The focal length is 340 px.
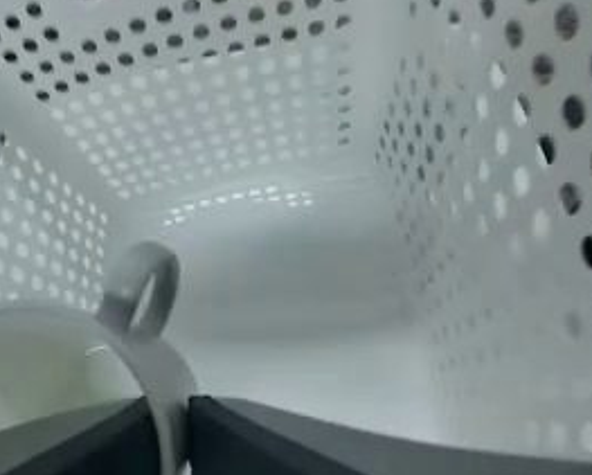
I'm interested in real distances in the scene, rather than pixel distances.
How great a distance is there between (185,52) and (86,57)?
57 millimetres

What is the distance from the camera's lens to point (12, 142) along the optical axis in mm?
155

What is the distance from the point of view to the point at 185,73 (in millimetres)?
181

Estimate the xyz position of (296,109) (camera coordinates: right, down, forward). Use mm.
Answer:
(3, -85, 226)

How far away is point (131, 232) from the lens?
25.7 cm

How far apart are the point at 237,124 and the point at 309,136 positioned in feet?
0.175

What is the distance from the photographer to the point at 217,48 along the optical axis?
0.173m

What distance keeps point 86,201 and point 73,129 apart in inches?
2.46

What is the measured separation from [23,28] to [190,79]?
0.328 ft

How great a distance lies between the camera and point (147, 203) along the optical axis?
0.862 ft

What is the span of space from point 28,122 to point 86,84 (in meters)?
0.049

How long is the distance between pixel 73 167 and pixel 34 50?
3.76 inches

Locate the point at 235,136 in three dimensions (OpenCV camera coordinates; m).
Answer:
(-0.040, -0.072, 0.234)

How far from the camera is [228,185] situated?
10.47 inches

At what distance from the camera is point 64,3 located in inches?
4.73

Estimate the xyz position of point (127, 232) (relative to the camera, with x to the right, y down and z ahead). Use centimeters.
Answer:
(-13.7, -0.4, 25.6)

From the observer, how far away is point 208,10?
152mm

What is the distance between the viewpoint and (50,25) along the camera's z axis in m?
0.127
